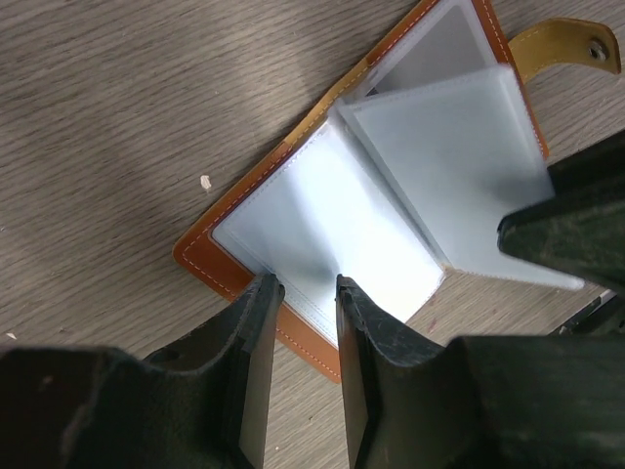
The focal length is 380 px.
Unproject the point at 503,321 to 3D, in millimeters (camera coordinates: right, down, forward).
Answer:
(114, 51, 229)

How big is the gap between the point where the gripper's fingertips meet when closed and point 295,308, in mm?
15

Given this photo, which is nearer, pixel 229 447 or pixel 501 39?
pixel 229 447

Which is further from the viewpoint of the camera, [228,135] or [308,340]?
[308,340]

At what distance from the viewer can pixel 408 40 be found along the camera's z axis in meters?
0.139

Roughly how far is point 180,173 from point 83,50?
0.043 meters

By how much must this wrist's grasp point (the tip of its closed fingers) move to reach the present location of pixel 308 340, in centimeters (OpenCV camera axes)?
(0.1, 2.7, 1.8)

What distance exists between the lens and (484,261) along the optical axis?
15.3 cm

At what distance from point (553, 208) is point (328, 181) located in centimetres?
7.4

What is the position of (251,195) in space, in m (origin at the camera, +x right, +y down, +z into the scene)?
(-0.022, -0.014, 0.137)

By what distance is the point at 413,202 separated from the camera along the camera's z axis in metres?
0.156

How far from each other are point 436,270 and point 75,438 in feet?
0.558

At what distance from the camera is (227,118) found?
0.130m

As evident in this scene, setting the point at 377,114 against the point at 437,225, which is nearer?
the point at 377,114

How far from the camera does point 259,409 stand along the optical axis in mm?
99

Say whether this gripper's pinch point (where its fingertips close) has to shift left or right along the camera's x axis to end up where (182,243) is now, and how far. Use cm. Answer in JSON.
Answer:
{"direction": "left", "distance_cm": 4.2}

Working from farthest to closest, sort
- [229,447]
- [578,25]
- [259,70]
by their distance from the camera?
[578,25]
[259,70]
[229,447]

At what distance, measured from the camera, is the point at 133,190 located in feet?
0.410

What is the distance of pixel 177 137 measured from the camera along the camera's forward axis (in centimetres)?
12.5

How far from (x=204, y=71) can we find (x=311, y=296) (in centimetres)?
9.2

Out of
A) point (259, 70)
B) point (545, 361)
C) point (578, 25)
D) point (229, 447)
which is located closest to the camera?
point (545, 361)

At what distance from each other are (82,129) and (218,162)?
42 millimetres

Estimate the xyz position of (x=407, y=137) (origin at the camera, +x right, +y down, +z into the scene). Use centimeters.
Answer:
(3.1, -3.3, 12.7)

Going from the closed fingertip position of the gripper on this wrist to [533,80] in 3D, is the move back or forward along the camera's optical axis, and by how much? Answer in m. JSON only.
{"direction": "forward", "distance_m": 0.030}

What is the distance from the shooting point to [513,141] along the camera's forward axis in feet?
0.333

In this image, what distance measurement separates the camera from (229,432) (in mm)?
64

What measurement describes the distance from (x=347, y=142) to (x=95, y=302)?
106mm
